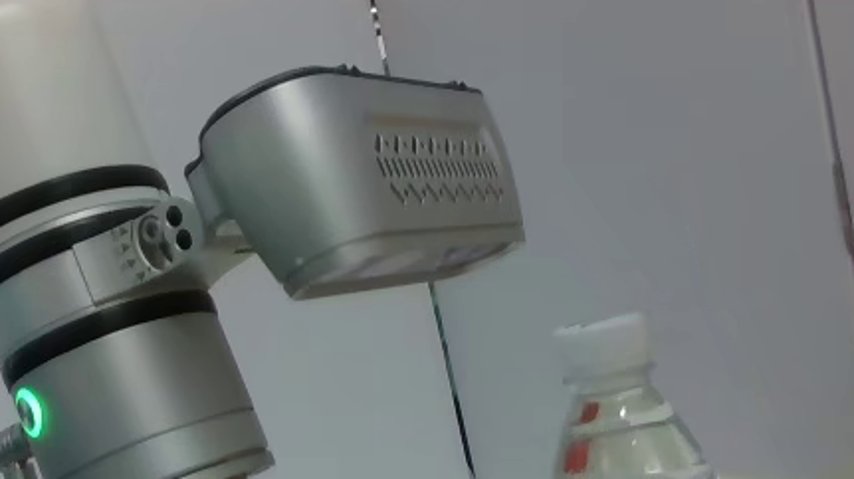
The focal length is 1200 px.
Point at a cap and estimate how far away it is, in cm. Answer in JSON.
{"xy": [611, 345], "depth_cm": 41.4}
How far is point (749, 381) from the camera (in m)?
0.715
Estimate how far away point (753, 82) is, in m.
0.659
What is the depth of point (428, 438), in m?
0.992
